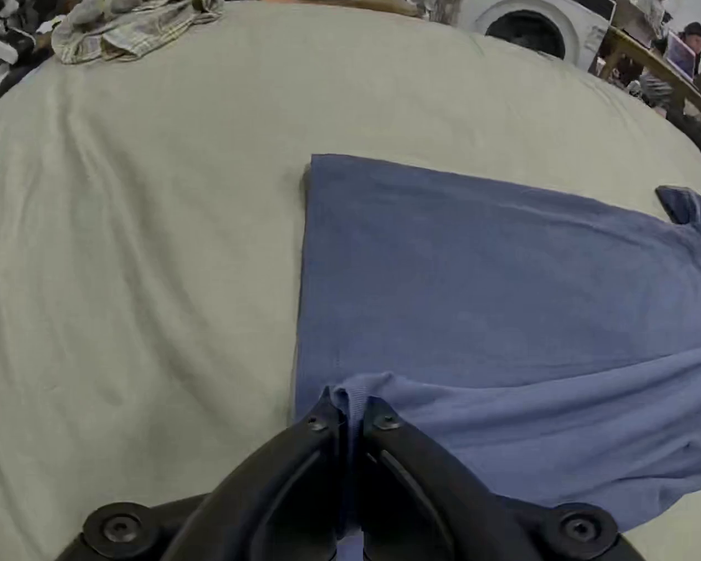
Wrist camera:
The point at (179,35) — depth? (in cm) Reply in plain English. -> Maybe 38 cm.
Answer this for the image: the point at (368,150) closer to the camera than the point at (323,300)? -> No.
I'd like to know the distance between the point at (172,349) and the point at (368,150). (in cm) Reply in plain English. -> 21 cm
How far is the point at (107,429) from me, looking through this camera? (in cm) Reply in plain English. -> The point at (107,429) sits about 12 cm away.
Guess how far the point at (140,488) is from the lens. (in cm) Reply in plain English. -> Approximately 11 cm.
Estimate depth: the point at (273,285). (in cm) Reply in plain English. -> 18 cm.
